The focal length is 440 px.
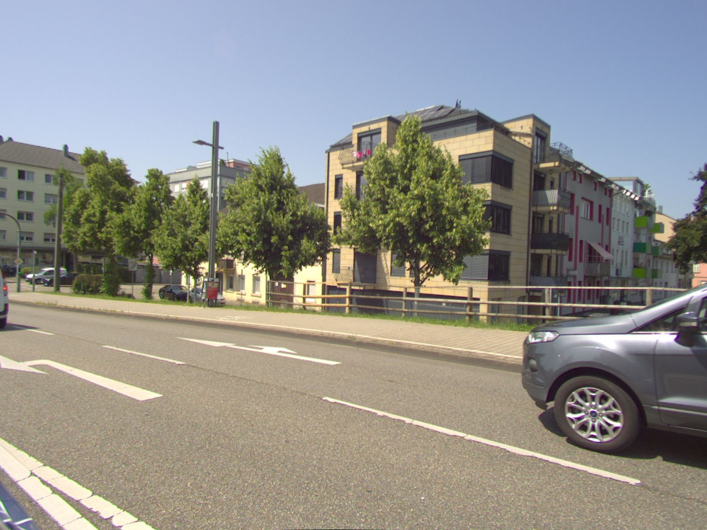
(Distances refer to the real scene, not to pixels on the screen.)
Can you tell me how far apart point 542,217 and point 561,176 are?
159 inches

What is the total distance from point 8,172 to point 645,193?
280 ft

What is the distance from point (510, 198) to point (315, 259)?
1252 cm

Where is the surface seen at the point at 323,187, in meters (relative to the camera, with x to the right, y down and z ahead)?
(-2.77, -6.95, 40.74)

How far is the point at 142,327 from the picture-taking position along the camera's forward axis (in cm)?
1278

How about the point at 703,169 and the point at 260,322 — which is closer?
the point at 260,322

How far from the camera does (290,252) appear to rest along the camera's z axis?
1881 cm

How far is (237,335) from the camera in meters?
11.1

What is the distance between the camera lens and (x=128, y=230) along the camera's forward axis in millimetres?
29020

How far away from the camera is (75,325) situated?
510 inches

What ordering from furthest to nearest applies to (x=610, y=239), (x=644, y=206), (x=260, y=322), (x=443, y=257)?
(x=644, y=206) > (x=610, y=239) > (x=443, y=257) > (x=260, y=322)

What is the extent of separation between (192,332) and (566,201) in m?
25.3

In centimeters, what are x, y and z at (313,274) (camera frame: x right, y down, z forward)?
(-306, 67, 3357)

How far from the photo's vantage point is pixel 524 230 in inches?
1101

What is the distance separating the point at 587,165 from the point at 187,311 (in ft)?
102

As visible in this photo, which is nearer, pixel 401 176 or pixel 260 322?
pixel 260 322

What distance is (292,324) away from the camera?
12240 mm

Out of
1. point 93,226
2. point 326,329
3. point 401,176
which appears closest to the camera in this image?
point 326,329

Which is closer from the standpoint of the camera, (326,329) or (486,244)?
(326,329)

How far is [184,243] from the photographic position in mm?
23943

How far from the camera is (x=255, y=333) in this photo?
458 inches

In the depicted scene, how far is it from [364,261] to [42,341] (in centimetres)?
2249

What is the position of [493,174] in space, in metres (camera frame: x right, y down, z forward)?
(8.00, -5.02, 25.46)
